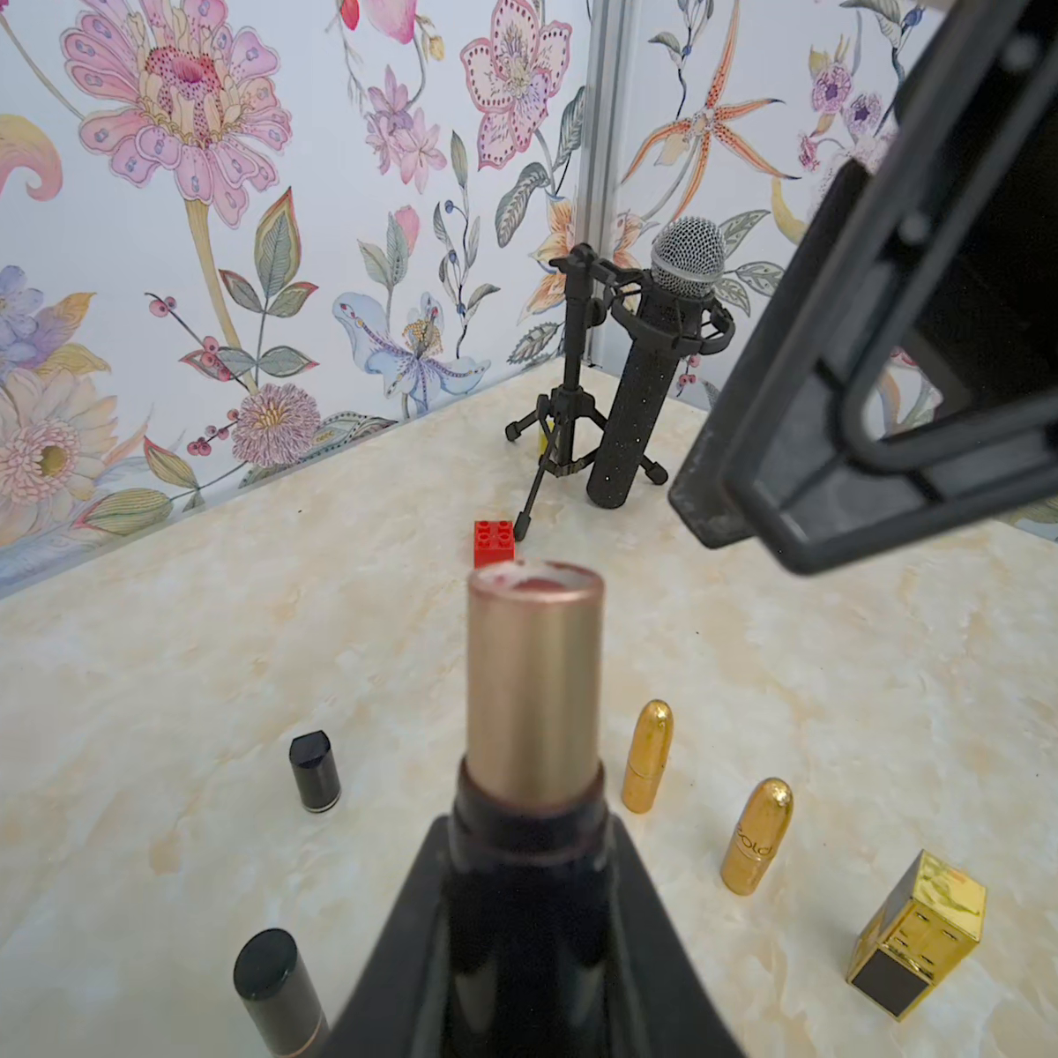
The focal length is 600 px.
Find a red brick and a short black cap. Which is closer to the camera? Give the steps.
Red brick: pixel (495, 543), depth ≈ 47.4 cm
Short black cap: pixel (315, 774), depth ≈ 30.2 cm
Depths: 30.2 < 47.4
Answer: short black cap
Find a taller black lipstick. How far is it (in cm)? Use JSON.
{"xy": [279, 997], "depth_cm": 19.3}
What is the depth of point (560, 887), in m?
0.064
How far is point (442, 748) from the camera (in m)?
0.350
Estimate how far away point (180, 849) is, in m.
0.299
